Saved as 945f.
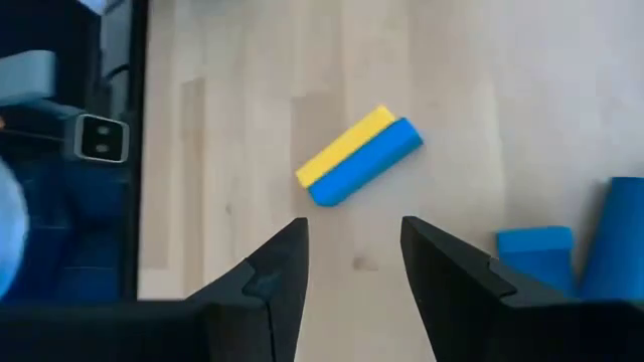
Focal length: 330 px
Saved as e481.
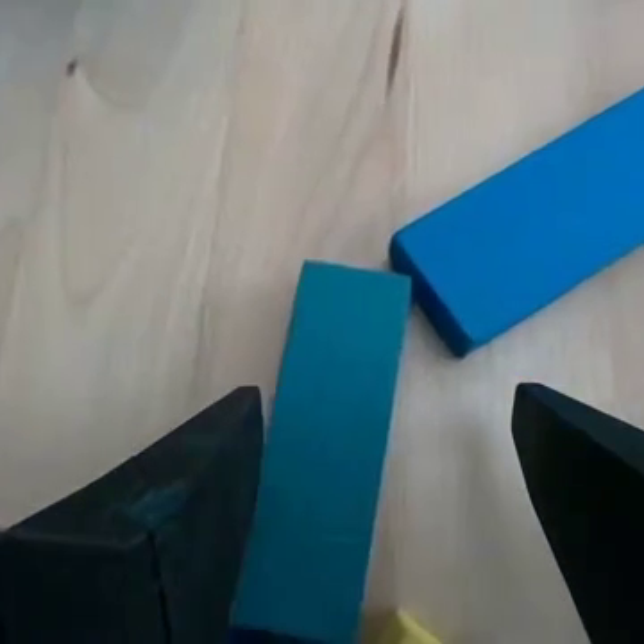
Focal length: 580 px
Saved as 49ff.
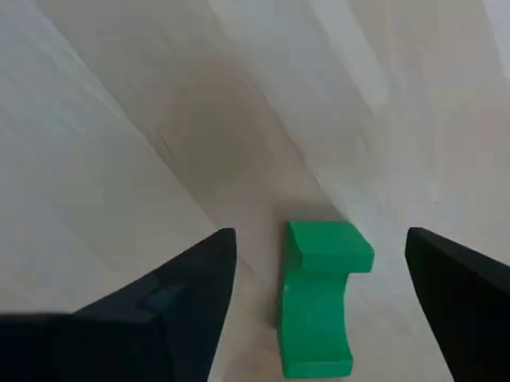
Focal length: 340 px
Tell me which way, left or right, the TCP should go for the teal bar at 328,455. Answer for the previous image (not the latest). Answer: Left.
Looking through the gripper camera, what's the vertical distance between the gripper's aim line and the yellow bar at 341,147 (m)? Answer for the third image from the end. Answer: Up: 0.004m.
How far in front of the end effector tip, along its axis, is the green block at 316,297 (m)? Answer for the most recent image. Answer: About 0.032m.
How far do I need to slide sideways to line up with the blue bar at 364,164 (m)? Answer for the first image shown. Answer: Right: 0.017m.
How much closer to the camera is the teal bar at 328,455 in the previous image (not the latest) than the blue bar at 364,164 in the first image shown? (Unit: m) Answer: 0.082m.
